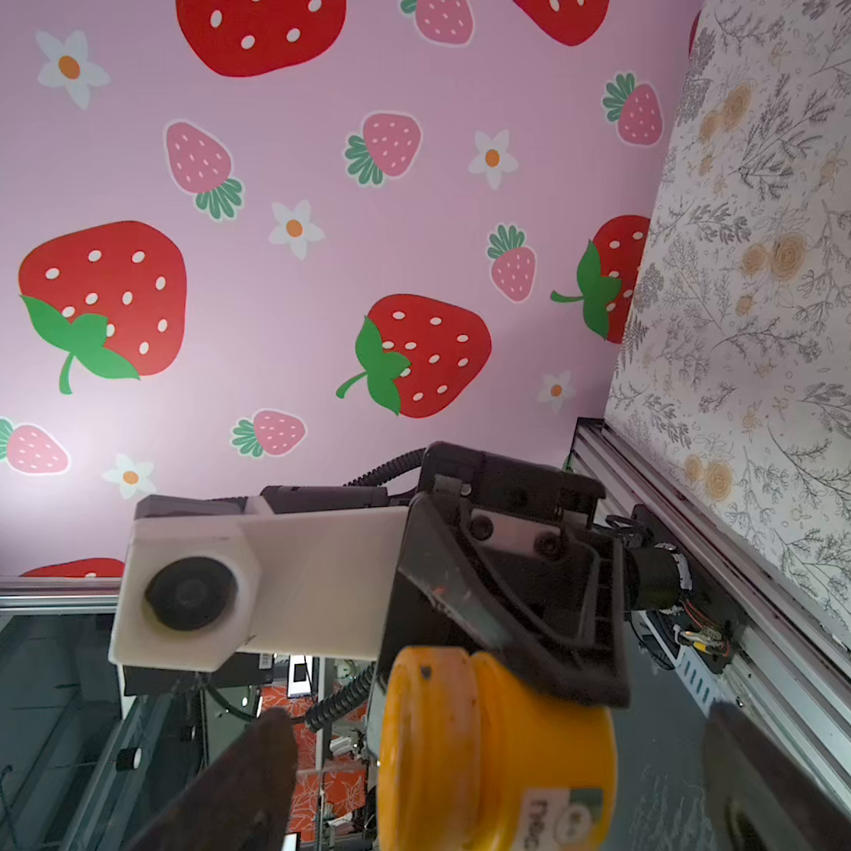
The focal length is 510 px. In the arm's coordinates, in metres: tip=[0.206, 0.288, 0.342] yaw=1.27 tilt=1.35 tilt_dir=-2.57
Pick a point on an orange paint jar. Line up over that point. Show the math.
Orange paint jar: at (550, 763)
Going straight down, the gripper lands at: (497, 740)
Gap right in the image ≈ 0.007 m
Gap up in the image ≈ -0.002 m
Image right, in the arm's axes = (cos(yaw), sin(yaw)) = (cos(1.27), sin(1.27)) = (0.296, 0.955)
Image up, in the arm's axes = (-sin(yaw), cos(yaw)) = (-0.955, 0.296)
Move = gap right × image right + gap up × image up = 0.007 × (0.296, 0.955) + (-0.002) × (-0.955, 0.296) = (0.004, 0.006) m
Target = tip + move = (0.206, 0.288) + (0.004, 0.006) = (0.210, 0.294) m
Distance to move = √(0.004² + 0.006²) = 0.007 m
Lined up before the move (within 0.02 m)? 0.007 < 0.02, so yes
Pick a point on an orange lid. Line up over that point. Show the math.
Orange lid: at (430, 760)
Going straight down, the gripper lands at: (497, 740)
Gap right in the image ≈ 0.005 m (measured in the arm's xy plane; from this camera angle, the point appears left of the landing spot)
Gap up in the image ≈ 0.000 m
Image right, in the arm's axes = (cos(yaw), sin(yaw)) = (cos(1.27), sin(1.27)) = (0.296, 0.955)
Image up, in the arm's axes = (-sin(yaw), cos(yaw)) = (-0.955, 0.296)
Move = gap right × image right + gap up × image up = 0.005 × (0.296, 0.955) + 0.000 × (-0.955, 0.296) = (0.001, 0.005) m
Target = tip + move = (0.206, 0.288) + (0.001, 0.005) = (0.207, 0.293) m
Distance to move = √(0.001² + 0.005²) = 0.005 m
Lined up before the move (within 0.02 m)? 0.005 < 0.02, so yes
